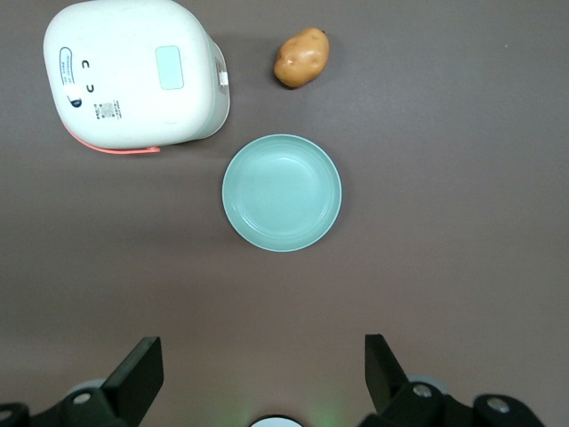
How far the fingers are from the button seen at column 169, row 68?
13.0 inches
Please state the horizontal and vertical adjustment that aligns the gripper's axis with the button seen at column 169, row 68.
4.8 inches to the left and 7.3 inches up
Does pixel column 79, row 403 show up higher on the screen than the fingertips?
no
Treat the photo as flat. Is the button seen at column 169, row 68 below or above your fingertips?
above
